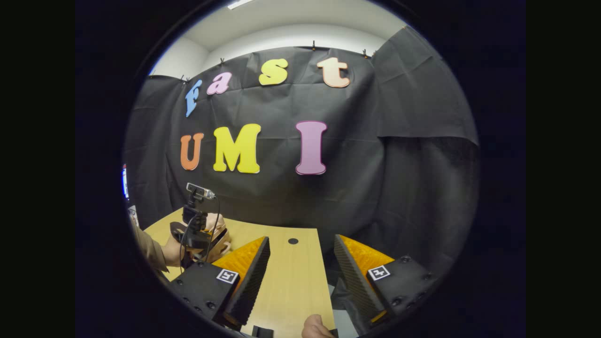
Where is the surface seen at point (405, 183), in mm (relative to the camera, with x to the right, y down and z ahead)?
(579, 1, 687)

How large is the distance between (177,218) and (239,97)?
0.956 m

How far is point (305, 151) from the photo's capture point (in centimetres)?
80.1

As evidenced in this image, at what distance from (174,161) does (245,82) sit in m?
0.847

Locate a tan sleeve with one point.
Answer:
[148, 246]

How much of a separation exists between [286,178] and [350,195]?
15.20 inches

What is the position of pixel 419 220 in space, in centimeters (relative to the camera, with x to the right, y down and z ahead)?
(61.9, 22.0, 58.9)

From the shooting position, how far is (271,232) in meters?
0.840

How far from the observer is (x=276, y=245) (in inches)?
28.78

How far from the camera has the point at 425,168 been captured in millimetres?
546

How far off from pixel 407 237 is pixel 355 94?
0.971 meters

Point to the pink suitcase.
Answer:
(216, 239)

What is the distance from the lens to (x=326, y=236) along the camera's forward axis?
35.85 inches

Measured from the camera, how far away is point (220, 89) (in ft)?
2.402

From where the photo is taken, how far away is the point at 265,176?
84.7 centimetres

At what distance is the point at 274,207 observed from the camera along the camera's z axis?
882 mm
